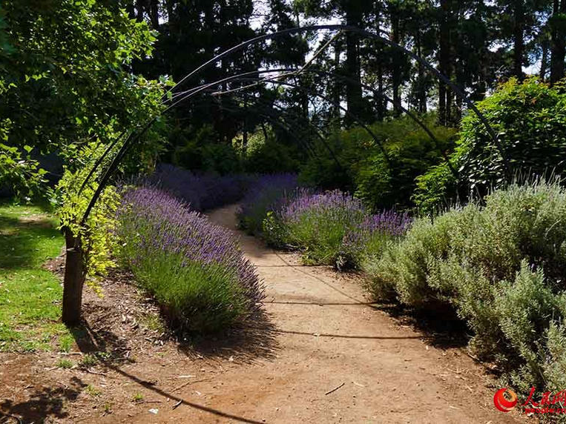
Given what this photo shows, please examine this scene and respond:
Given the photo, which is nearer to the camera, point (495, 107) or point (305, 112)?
point (495, 107)

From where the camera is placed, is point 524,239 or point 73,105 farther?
point 524,239

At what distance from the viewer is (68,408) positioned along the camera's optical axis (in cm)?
273

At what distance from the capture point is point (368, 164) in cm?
870

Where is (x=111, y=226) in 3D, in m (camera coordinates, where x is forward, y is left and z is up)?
(3.83, 1.41, -0.12)

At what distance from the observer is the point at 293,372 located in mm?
3372

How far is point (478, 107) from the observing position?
5.93 meters

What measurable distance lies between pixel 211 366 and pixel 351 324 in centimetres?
154

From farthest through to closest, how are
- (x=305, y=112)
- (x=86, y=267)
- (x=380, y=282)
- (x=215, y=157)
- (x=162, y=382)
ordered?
(x=305, y=112) → (x=215, y=157) → (x=380, y=282) → (x=86, y=267) → (x=162, y=382)

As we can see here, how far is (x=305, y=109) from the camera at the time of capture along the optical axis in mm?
23471

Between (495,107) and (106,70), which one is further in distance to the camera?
(495,107)

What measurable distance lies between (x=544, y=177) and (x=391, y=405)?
136 inches

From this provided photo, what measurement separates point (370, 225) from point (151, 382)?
3799 millimetres

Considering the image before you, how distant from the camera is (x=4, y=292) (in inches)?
172

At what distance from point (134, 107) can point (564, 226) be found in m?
3.25

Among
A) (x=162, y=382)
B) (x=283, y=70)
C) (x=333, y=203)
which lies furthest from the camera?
(x=333, y=203)

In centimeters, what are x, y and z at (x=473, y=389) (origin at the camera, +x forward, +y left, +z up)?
(312, -129, -120)

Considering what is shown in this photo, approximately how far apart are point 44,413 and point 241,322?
181 cm

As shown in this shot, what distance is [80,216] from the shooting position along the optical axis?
3681 mm

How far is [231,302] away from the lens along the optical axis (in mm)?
3918

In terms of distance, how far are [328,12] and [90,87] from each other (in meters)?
21.5

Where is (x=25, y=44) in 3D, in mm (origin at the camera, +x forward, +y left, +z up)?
(2370, 1304, 852)

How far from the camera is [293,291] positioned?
5413mm
